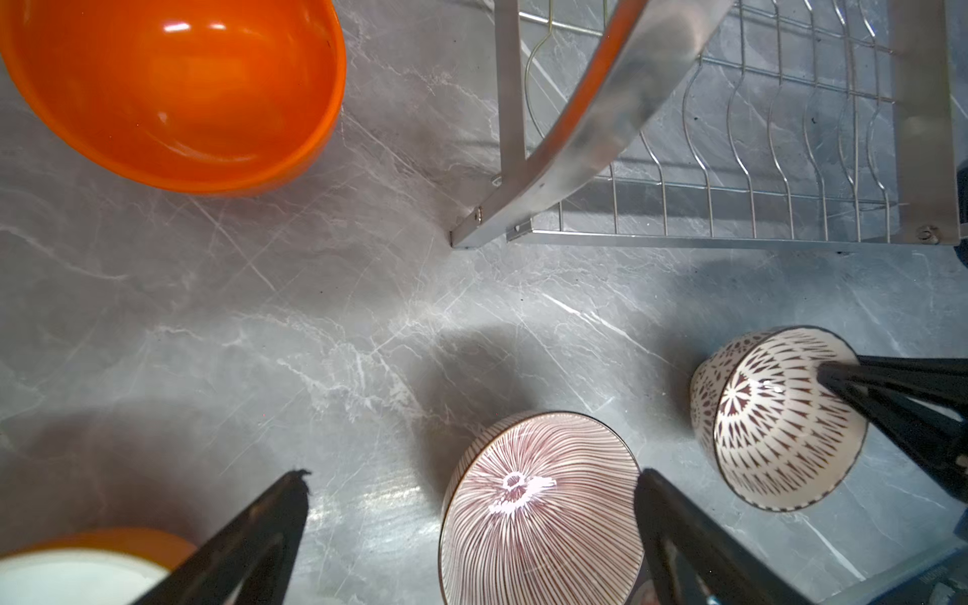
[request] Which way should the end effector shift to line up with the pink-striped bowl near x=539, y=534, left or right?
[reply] I'm going with right.
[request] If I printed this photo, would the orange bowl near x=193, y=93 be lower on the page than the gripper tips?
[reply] No.
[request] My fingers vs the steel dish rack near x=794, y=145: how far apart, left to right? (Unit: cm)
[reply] 29.1 cm right to line up with the steel dish rack near x=794, y=145.
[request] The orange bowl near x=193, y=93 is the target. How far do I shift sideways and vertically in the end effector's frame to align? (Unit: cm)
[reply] To line the gripper up with the orange bowl near x=193, y=93 in its own frame, it should move 13.0 cm left and 9.6 cm up.
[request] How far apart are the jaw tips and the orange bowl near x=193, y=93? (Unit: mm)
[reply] Estimated at 200 mm.
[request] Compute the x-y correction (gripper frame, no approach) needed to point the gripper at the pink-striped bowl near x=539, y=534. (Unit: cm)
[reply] Aligning the claw with the pink-striped bowl near x=539, y=534 in the end effector's frame takes 4.0 cm right and 12.6 cm down.
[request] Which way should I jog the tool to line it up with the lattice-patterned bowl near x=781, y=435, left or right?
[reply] For the lattice-patterned bowl near x=781, y=435, it's right.
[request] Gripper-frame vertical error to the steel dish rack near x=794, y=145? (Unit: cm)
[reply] The up/down offset of the steel dish rack near x=794, y=145 from the tool axis, in the tool frame, is 6.4 cm up.
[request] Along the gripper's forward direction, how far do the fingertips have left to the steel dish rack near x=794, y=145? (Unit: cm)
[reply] Looks like 26.9 cm.
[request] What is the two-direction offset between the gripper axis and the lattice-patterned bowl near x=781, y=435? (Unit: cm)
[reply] Aligning the claw with the lattice-patterned bowl near x=781, y=435 in the gripper frame takes 22.4 cm right and 10.8 cm down.
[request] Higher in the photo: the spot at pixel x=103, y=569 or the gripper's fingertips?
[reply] In the photo, the gripper's fingertips appear higher than the spot at pixel x=103, y=569.
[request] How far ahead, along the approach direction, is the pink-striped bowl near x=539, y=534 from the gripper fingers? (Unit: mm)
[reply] Close to 60 mm.
